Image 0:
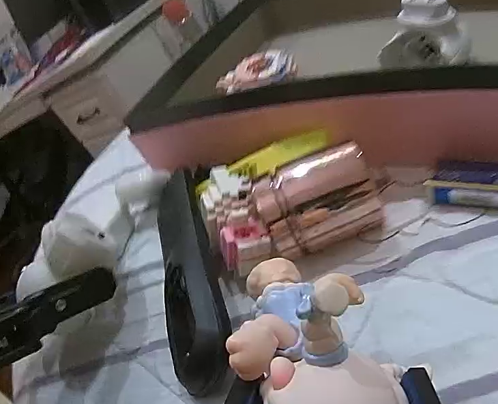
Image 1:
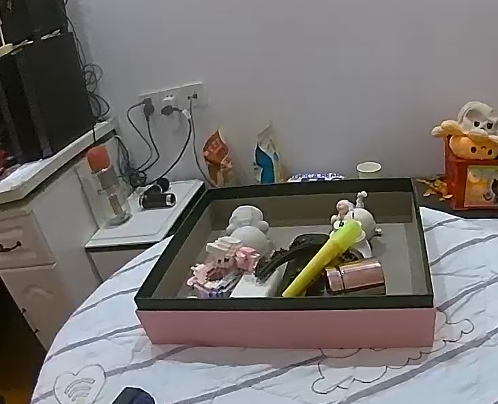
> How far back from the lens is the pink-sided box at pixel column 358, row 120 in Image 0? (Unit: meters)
0.210
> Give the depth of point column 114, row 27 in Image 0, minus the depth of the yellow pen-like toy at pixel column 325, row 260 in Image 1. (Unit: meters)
0.690
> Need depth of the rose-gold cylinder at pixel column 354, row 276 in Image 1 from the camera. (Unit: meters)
0.377
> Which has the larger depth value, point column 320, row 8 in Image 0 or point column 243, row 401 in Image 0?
point column 320, row 8 in Image 0
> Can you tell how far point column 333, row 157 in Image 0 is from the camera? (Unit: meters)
0.186
